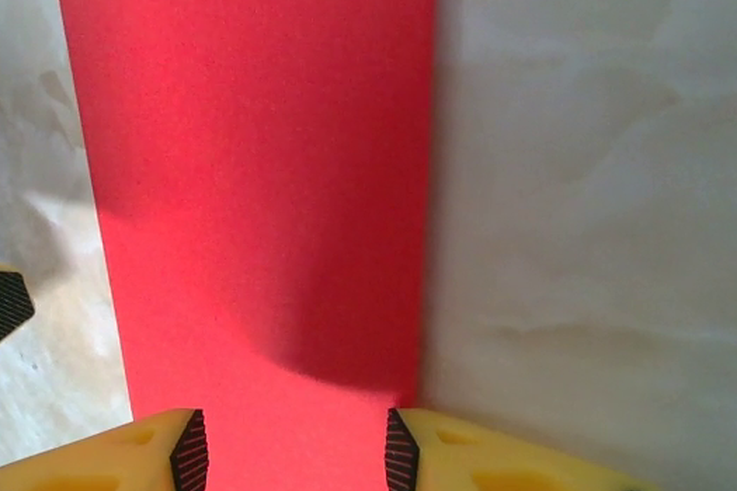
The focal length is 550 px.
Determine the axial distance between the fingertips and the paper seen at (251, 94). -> 0.030 meters
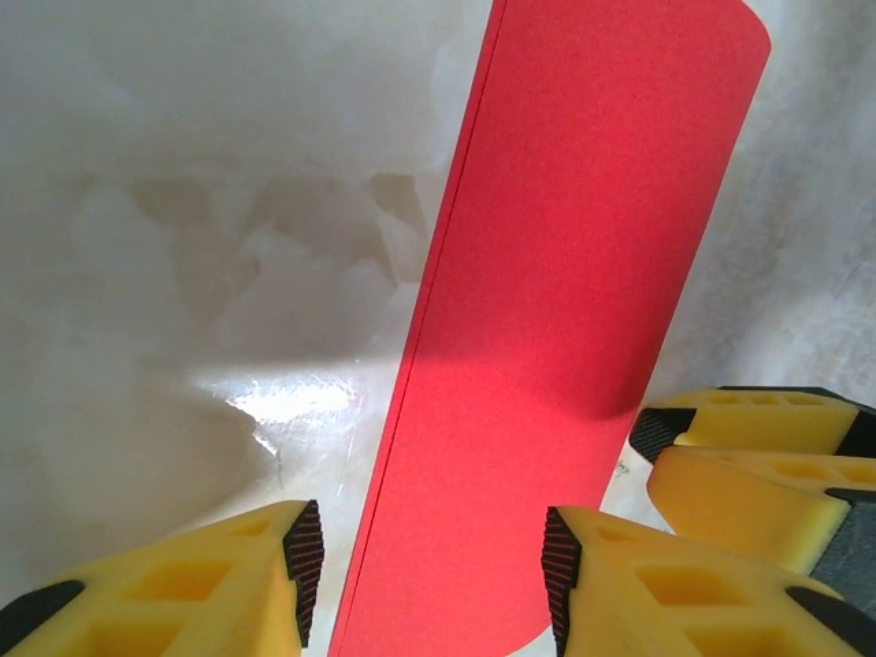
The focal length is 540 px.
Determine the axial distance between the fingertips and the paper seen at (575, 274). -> 0.057 meters
